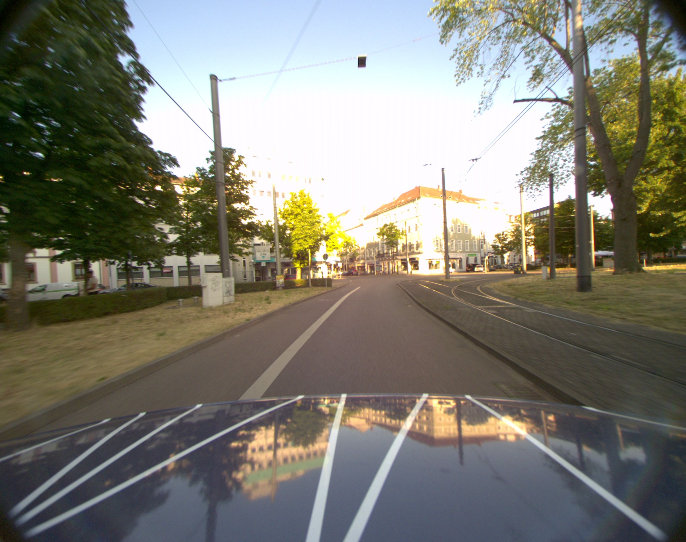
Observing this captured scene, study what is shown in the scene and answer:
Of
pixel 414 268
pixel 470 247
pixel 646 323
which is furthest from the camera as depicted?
pixel 470 247

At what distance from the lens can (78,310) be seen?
7.91 m

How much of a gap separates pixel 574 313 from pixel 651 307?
5.09 feet

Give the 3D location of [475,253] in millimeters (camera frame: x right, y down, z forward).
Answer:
(33916, -5262, 62014)

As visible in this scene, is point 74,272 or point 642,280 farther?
point 74,272

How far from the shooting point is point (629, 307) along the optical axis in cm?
689

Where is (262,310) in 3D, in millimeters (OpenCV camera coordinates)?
(-3304, 1491, 9762)

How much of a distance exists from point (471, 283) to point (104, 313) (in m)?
23.4

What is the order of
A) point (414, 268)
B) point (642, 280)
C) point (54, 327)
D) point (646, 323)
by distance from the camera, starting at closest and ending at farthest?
point (646, 323) < point (54, 327) < point (642, 280) < point (414, 268)

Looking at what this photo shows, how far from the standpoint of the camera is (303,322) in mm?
7905

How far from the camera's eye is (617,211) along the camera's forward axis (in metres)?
11.3

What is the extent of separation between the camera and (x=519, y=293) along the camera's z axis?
11.6m

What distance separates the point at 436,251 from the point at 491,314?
50383mm

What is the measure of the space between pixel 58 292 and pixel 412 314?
2944 cm

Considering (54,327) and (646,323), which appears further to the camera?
(54,327)

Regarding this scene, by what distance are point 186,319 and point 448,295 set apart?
488 inches

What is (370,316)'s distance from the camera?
28.4 feet

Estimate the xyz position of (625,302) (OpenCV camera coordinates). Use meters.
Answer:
(8.31, 0.85, 7.12)

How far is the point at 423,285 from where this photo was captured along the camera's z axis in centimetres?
2085

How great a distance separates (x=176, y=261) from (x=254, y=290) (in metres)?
21.9

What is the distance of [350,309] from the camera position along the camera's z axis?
34.0 ft

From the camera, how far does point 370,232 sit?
236 ft

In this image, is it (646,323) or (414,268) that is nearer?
(646,323)
